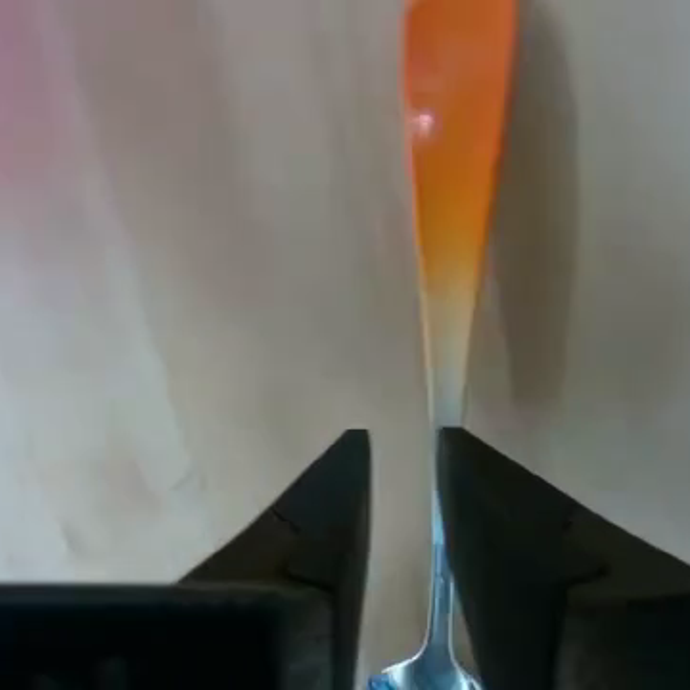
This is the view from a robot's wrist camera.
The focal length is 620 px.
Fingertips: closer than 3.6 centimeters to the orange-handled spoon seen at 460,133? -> no
